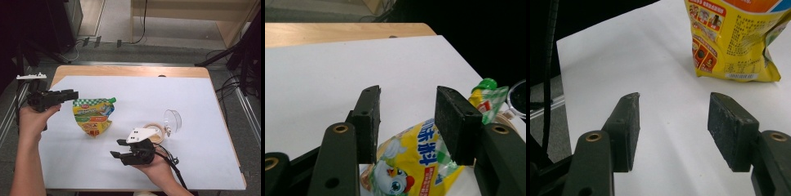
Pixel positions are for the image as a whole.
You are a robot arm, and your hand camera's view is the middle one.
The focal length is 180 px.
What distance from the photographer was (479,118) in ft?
0.249

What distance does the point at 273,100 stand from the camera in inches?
9.81

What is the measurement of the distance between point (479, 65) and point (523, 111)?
475mm

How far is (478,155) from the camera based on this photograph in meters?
0.078

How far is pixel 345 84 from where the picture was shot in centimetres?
32.8

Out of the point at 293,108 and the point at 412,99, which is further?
the point at 412,99

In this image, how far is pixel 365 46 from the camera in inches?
16.60

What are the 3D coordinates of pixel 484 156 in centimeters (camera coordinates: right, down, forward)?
(3.7, 2.4, 7.3)

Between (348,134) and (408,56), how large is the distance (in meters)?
0.435

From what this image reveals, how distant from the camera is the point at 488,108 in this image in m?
0.149

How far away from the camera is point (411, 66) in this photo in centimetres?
46.1

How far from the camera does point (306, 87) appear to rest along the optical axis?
28.6cm

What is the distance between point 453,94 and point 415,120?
0.873ft

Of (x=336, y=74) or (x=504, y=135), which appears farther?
(x=336, y=74)

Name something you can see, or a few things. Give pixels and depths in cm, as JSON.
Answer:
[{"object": "pouch", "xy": [413, 159], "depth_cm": 18.0}]

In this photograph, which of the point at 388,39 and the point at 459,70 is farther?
the point at 459,70

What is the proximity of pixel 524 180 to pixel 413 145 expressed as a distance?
0.144 metres

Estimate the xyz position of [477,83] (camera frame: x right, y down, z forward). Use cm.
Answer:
(26.5, -4.9, 58.0)
